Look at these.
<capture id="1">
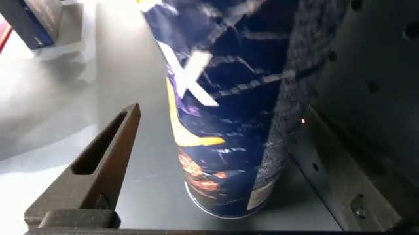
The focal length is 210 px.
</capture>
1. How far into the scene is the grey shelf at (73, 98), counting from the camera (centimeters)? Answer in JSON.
{"answer_cm": 23.4}
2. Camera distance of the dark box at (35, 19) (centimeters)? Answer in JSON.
{"answer_cm": 28.0}
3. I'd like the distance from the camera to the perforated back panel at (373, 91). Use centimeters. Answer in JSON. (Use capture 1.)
{"answer_cm": 8.9}
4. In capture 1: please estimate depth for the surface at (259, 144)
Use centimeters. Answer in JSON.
{"answer_cm": 7.3}
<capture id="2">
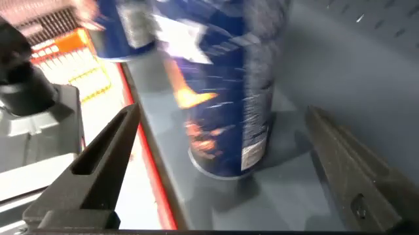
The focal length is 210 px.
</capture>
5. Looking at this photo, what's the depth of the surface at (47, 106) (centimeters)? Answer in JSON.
{"answer_cm": 41.4}
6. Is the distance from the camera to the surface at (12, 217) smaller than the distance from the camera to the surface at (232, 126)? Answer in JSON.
{"answer": false}
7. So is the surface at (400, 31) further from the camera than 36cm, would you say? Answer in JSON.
{"answer": false}
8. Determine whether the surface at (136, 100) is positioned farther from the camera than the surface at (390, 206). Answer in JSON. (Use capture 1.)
{"answer": true}
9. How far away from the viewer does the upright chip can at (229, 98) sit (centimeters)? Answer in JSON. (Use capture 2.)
{"answer_cm": 10.5}
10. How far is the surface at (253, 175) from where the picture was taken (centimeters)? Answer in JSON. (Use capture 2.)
{"answer_cm": 17.7}
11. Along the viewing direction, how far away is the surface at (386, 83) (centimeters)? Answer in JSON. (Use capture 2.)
{"answer_cm": 21.3}
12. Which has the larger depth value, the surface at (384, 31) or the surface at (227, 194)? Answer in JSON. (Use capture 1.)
{"answer": "surface at (227, 194)"}
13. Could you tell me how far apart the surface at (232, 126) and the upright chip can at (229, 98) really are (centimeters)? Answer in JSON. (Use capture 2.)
{"answer_cm": 2.1}
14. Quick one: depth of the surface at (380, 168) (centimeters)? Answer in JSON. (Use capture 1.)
{"answer_cm": 7.8}
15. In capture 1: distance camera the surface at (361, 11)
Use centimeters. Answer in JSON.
{"answer_cm": 8.4}
